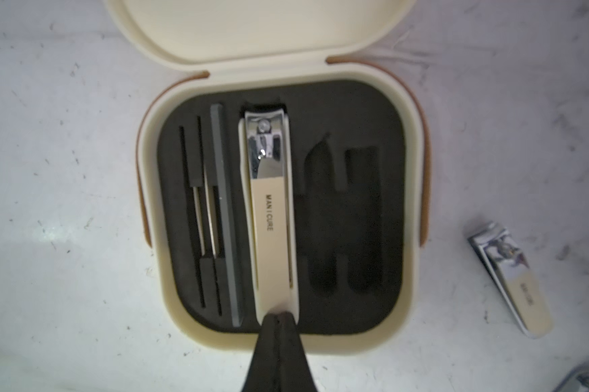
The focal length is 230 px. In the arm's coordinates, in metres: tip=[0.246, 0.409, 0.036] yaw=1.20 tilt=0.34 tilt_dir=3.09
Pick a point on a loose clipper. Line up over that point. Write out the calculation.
Loose clipper: at (513, 279)
Spot straight below the gripper: (282, 299)
Gap right in the picture ≈ 0.097 m
Gap up in the picture ≈ 0.020 m
Picture right, in the arm's axes = (cos(yaw), sin(yaw)) = (cos(1.20), sin(1.20)) = (0.362, 0.932)
Picture up, in the arm's axes = (-sin(yaw), cos(yaw)) = (-0.932, 0.362)
Move = gap right × picture right + gap up × picture up = 0.097 × (0.362, 0.932) + 0.020 × (-0.932, 0.362) = (0.016, 0.098) m
Target = tip + move = (0.246, 0.409) + (0.016, 0.098) = (0.262, 0.507) m
Distance to move = √(0.016² + 0.098²) = 0.099 m
Lined up before moving (within 0.02 m)? 0.099 ≥ 0.02, so no
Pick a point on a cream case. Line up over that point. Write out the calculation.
Cream case: at (410, 175)
Spot straight below the gripper: (282, 299)
Gap right in the picture ≈ 0.049 m
Gap up in the picture ≈ 0.060 m
Picture right, in the arm's axes = (cos(yaw), sin(yaw)) = (cos(1.20), sin(1.20)) = (0.362, 0.932)
Picture up, in the arm's axes = (-sin(yaw), cos(yaw)) = (-0.932, 0.362)
Move = gap right × picture right + gap up × picture up = 0.049 × (0.362, 0.932) + 0.060 × (-0.932, 0.362) = (-0.038, 0.067) m
Target = tip + move = (0.246, 0.409) + (-0.038, 0.067) = (0.208, 0.476) m
Distance to move = √((-0.038)² + 0.067²) = 0.077 m
Lined up before moving (within 0.02 m)? 0.077 ≥ 0.02, so no
